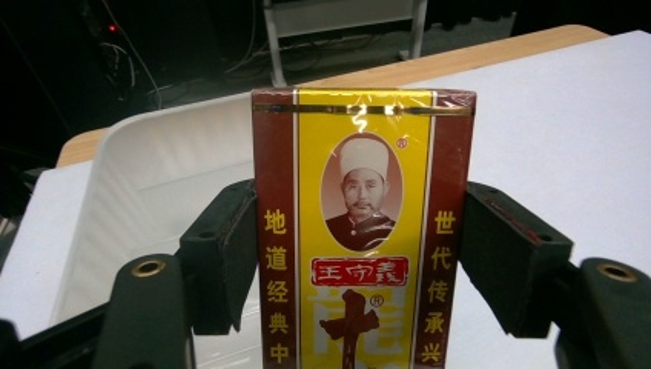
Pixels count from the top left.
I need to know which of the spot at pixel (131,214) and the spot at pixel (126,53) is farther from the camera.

The spot at pixel (126,53)

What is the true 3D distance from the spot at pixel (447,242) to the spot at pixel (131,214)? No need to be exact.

194 mm

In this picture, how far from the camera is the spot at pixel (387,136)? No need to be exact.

83 mm

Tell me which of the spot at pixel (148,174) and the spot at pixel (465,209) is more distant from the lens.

The spot at pixel (148,174)

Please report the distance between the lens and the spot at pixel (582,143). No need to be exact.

320 mm

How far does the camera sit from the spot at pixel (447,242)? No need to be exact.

90 mm

